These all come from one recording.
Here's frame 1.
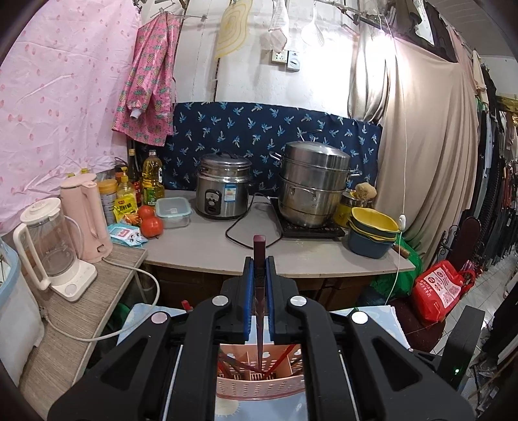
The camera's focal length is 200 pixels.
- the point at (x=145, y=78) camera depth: 638 mm
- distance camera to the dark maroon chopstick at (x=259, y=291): 116 mm
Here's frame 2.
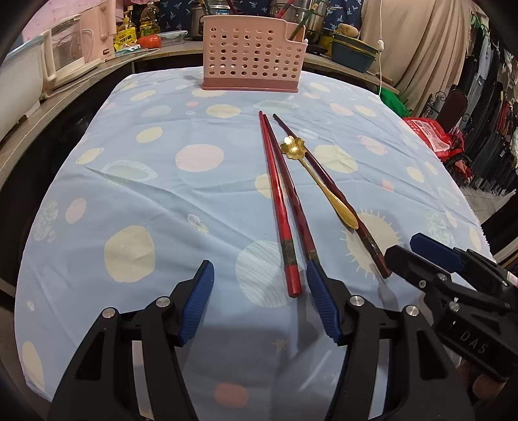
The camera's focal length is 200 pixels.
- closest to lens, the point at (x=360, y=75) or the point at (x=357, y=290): The point at (x=357, y=290)
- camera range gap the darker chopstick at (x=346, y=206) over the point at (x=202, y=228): 23 mm
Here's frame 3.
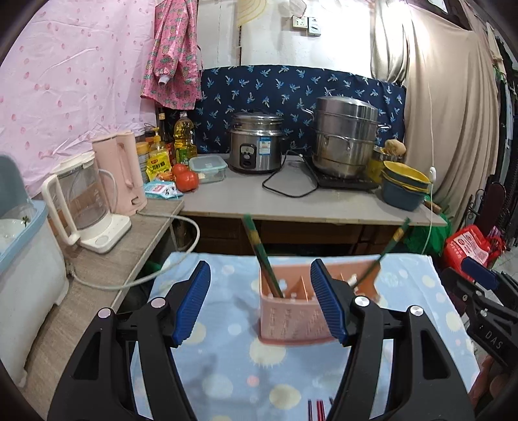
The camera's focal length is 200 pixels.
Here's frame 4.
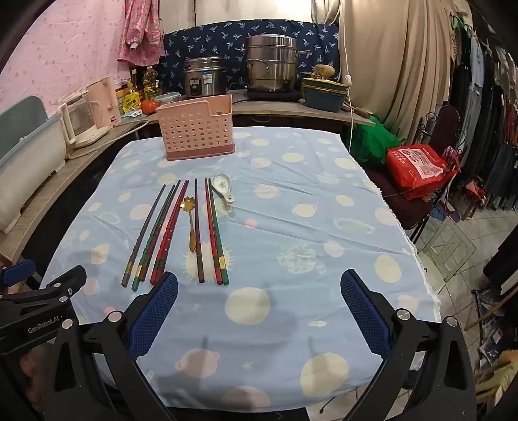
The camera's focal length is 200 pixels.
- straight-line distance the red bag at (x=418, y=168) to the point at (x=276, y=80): 834 mm
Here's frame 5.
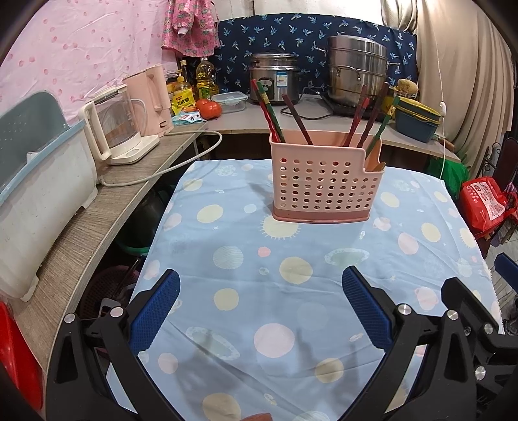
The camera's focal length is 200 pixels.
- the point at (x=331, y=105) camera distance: 718 mm
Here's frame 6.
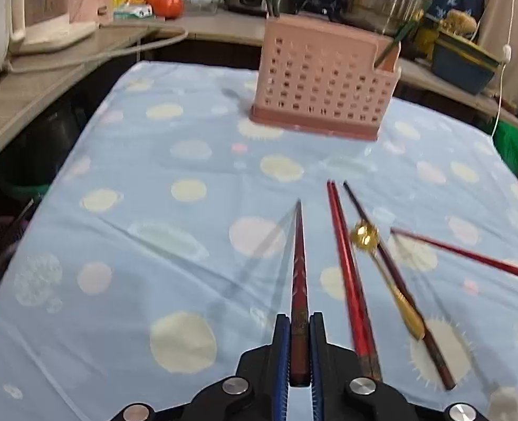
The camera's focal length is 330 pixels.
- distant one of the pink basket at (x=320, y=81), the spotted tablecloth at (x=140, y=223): The pink basket
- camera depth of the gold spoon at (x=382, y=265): 271 mm
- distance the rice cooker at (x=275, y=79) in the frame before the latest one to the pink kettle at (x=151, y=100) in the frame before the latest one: 522 mm
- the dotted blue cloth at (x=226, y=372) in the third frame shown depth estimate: 236 mm
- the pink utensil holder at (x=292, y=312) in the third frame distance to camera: 228 mm
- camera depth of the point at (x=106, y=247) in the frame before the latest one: 261 mm
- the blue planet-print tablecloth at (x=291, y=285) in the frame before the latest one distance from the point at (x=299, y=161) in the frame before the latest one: 174 mm
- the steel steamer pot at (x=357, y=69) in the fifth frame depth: 559 mm
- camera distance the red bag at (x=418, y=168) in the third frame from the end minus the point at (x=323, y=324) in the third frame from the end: 560 mm
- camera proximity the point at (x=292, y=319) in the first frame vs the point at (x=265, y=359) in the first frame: The point at (x=292, y=319) in the first frame
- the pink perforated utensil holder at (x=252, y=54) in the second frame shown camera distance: 262 mm
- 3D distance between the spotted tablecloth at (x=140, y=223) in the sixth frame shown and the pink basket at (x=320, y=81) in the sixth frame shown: 275 mm
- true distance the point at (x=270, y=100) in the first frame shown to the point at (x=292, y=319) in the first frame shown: 1148 mm
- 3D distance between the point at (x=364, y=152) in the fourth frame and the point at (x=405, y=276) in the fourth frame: 879 mm
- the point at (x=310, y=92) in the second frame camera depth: 345 mm
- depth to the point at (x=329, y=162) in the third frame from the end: 456 mm
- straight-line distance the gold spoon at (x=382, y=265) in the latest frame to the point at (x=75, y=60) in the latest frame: 520 mm
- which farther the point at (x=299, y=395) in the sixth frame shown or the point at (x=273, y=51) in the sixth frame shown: The point at (x=273, y=51) in the sixth frame shown
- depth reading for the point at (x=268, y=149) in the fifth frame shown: 805 mm
